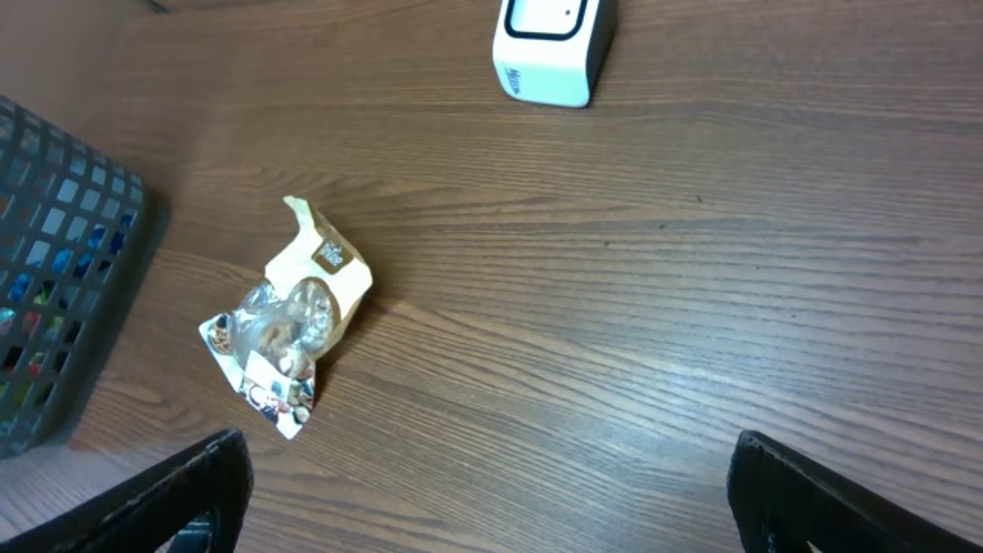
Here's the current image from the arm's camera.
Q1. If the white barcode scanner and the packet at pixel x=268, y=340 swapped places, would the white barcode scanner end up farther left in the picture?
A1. yes

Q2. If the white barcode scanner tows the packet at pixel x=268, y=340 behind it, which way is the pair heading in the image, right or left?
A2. right

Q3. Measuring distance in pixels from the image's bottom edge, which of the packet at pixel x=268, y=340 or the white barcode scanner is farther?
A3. the white barcode scanner

